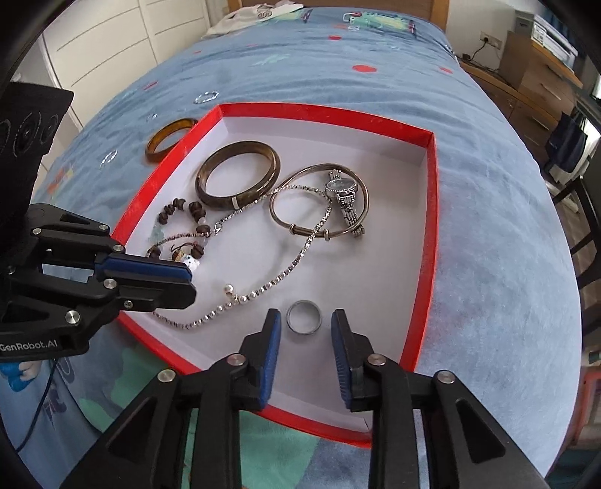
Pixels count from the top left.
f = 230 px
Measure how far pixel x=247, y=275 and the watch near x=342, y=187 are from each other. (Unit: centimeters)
9.0 cm
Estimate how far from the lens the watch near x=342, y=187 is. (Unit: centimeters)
16.1 cm
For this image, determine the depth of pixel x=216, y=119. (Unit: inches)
7.5 in
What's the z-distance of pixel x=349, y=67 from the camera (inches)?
12.2 in
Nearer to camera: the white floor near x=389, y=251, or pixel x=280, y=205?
the white floor near x=389, y=251
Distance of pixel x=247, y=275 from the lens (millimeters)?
144 mm
